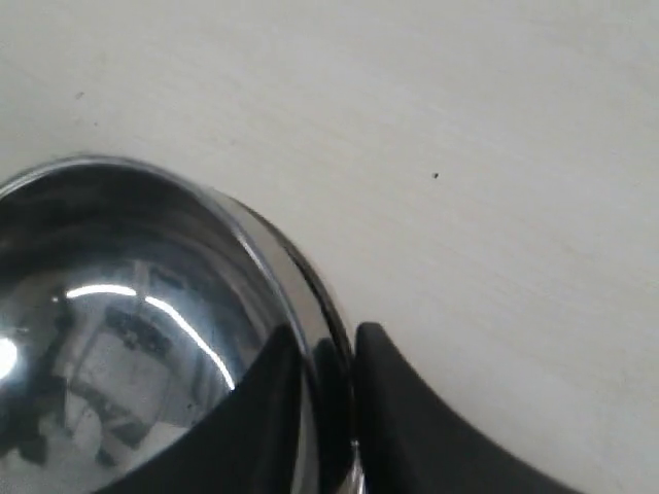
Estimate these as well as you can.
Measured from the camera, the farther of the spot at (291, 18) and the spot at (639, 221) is the spot at (291, 18).
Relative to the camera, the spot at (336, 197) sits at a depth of 20.8cm.
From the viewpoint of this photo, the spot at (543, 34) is 20.5cm away.
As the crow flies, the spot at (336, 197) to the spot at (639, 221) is 11.2cm.
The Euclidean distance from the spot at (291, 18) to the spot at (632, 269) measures 17.1cm.
